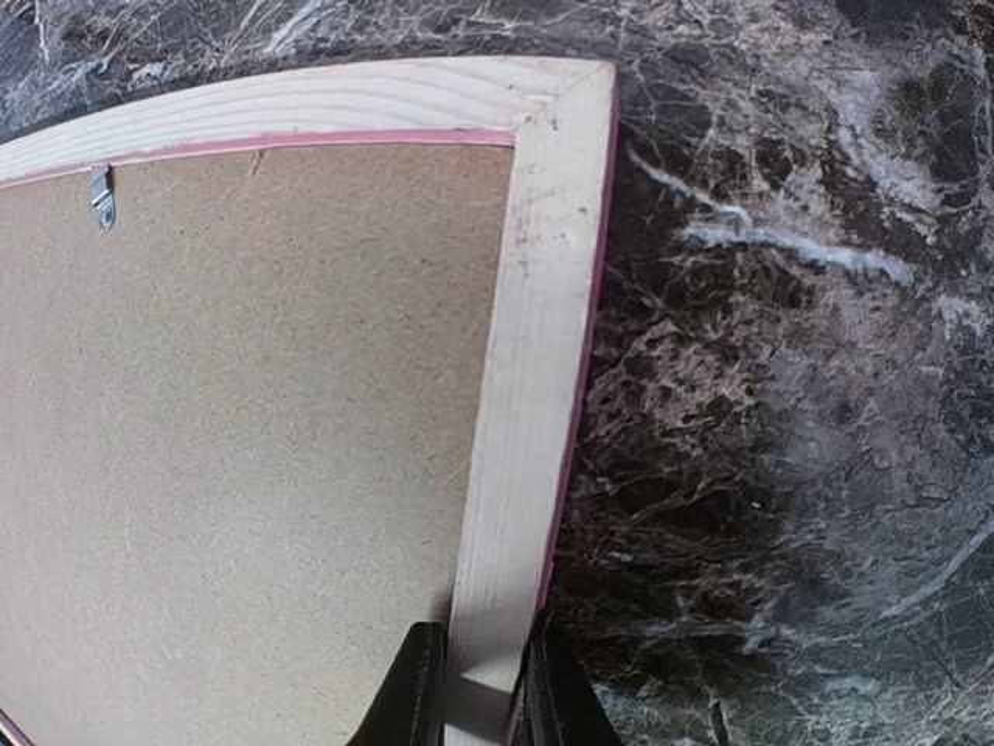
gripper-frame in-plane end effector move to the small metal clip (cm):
10.5 to the left, then 8.4 up
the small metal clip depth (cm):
11.3
